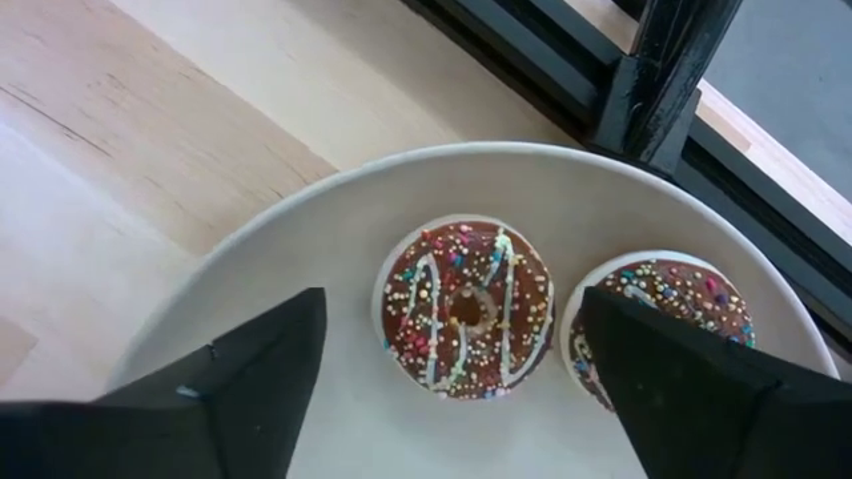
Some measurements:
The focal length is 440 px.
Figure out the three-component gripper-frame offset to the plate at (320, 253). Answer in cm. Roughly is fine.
4 cm left / 1 cm up / 1 cm forward.
